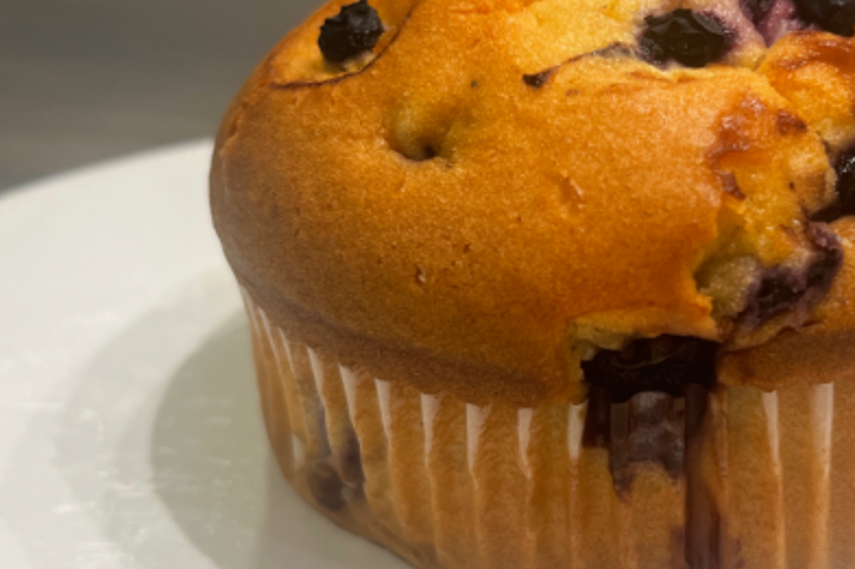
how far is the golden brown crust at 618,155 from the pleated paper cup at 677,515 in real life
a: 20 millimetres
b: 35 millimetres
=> b
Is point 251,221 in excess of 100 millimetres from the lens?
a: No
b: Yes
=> b
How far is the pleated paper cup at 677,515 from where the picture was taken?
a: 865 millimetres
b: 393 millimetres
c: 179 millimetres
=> c
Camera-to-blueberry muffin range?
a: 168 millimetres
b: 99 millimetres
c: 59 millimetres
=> a
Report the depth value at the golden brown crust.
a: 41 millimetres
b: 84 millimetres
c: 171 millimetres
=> c
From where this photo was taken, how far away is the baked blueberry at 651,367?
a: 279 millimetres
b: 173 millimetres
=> b
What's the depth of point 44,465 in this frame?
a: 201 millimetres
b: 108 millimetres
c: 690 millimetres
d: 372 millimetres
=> a
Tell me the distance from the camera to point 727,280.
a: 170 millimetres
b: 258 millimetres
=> a
